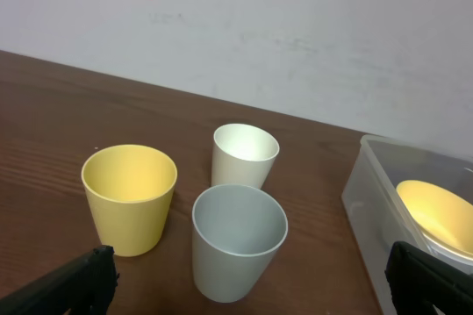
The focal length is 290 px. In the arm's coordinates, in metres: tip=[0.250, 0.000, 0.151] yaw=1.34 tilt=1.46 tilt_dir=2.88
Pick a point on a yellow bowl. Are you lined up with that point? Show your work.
Yellow bowl: pixel (453, 223)
Where the gripper would land, going straight down: below the image
Error right in the image: about 0.298 m
Error up in the image: about 0.192 m
Image right, in the arm's axes = (cos(yaw), sin(yaw)) = (cos(1.34), sin(1.34)) = (0.229, 0.973)
Image up, in the arm's axes = (-sin(yaw), cos(yaw)) = (-0.973, 0.229)
Move = error right * image right + error up * image up = 0.298 * (0.229, 0.973) + 0.192 * (-0.973, 0.229) = (-0.119, 0.334) m
Goal = tip + move = (0.250, 0.000) + (-0.119, 0.334) = (0.131, 0.334) m
Length of the move = sqrt((-0.119)^2 + 0.334^2) = 0.355 m
Lined up (within 0.02 m)? 0.355 >= 0.02, so no
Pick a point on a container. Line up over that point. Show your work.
Container: pixel (393, 161)
Where the gripper would land, going straight down: below the image
Error right in the image: about 0.223 m
Error up in the image: about 0.254 m
Image right, in the arm's axes = (cos(yaw), sin(yaw)) = (cos(1.34), sin(1.34)) = (0.229, 0.973)
Image up, in the arm's axes = (-sin(yaw), cos(yaw)) = (-0.973, 0.229)
Move = error right * image right + error up * image up = 0.223 * (0.229, 0.973) + 0.254 * (-0.973, 0.229) = (-0.196, 0.275) m
Goal = tip + move = (0.250, 0.000) + (-0.196, 0.275) = (0.054, 0.275) m
Length of the move = sqrt((-0.196)^2 + 0.275^2) = 0.338 m
Lined up before moving (within 0.02 m)? 0.338 >= 0.02, so no
